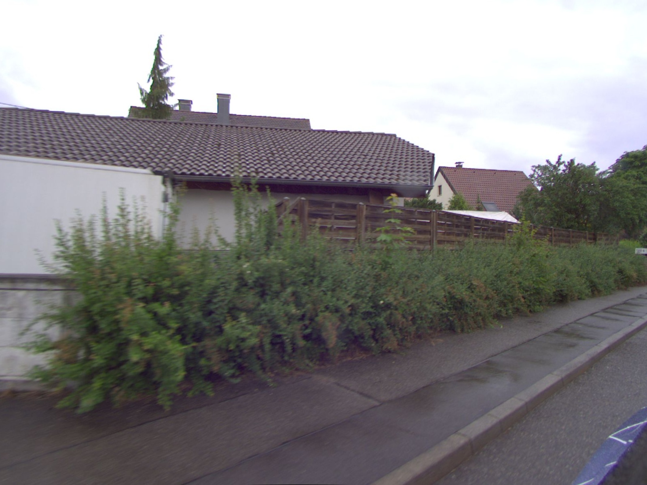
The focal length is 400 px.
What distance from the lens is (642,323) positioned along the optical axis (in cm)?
741

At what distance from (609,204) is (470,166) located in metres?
23.3

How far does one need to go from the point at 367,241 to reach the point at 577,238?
1215cm

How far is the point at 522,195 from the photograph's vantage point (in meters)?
19.6

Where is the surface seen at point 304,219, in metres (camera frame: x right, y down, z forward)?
(-0.28, -0.32, 5.73)

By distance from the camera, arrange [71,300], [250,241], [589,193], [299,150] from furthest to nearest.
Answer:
1. [589,193]
2. [299,150]
3. [250,241]
4. [71,300]

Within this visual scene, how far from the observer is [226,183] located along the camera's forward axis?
24.5 ft

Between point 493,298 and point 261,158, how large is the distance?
505cm

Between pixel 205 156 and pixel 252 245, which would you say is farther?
pixel 205 156

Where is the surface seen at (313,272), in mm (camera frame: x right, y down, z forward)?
(-124, 340, 4754)

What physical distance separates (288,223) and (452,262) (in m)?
2.91

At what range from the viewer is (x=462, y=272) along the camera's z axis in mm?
6528

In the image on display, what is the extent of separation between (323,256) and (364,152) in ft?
15.8

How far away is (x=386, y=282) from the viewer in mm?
5256

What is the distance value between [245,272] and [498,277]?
5245 mm

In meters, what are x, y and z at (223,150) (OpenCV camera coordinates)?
(-2.16, -1.92, 8.56)

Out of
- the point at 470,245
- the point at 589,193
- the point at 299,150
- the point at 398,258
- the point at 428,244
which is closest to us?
the point at 398,258

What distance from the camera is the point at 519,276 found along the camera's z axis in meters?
7.60

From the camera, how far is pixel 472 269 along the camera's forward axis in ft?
22.7

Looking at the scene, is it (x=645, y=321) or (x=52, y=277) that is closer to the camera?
(x=52, y=277)

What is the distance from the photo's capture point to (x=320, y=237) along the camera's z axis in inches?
192

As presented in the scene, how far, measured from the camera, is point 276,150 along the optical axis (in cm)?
906

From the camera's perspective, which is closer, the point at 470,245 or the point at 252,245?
the point at 252,245
